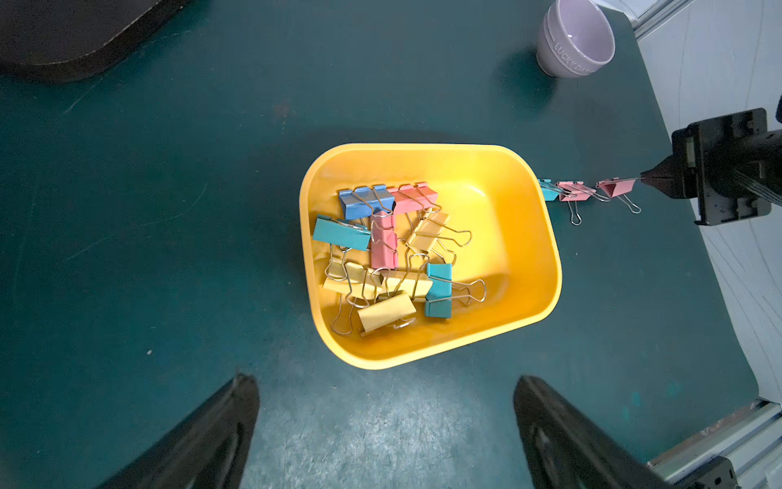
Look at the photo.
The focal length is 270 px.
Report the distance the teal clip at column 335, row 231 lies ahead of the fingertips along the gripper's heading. 15.5 centimeters.
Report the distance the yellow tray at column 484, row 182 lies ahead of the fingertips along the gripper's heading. 24.7 centimeters.
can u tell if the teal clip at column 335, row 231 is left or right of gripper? Left.
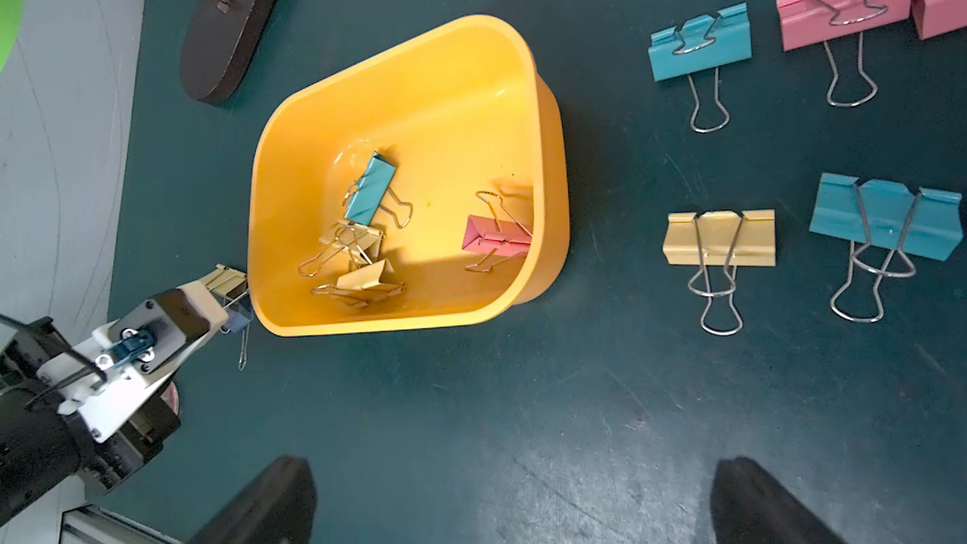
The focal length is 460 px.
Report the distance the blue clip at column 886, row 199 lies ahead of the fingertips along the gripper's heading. 12.9 centimeters.
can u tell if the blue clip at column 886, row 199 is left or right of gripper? Right.
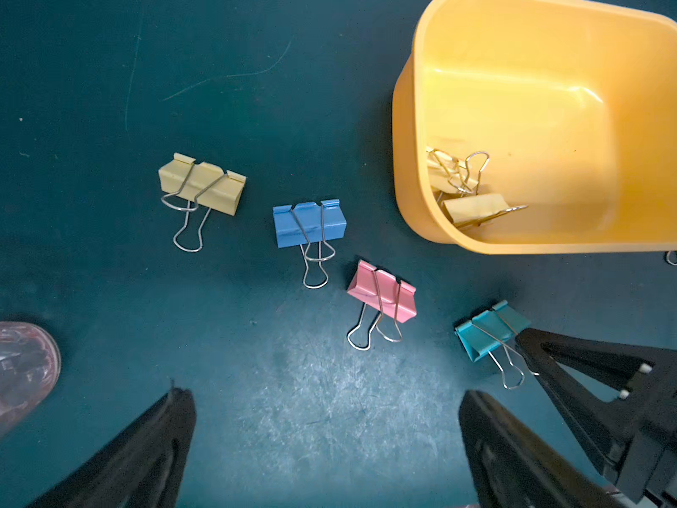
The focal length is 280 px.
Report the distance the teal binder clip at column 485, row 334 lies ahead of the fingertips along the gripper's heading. 11.1 centimeters.
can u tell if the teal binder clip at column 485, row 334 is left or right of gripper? Right.
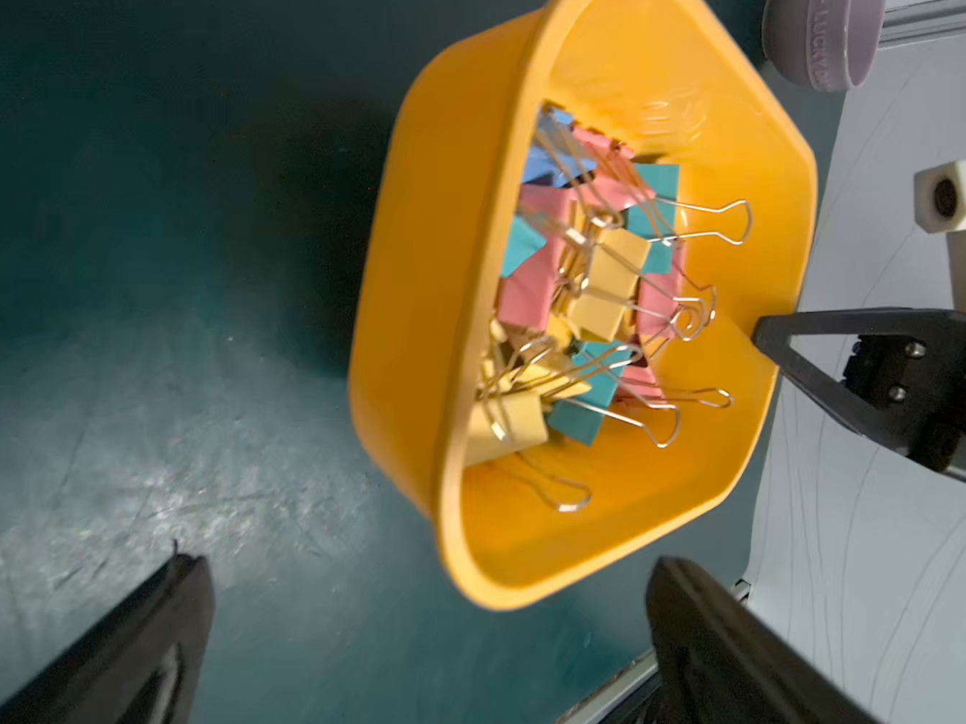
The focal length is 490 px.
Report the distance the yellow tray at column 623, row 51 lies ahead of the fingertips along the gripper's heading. 11.1 centimeters.
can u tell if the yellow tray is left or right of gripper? Right.
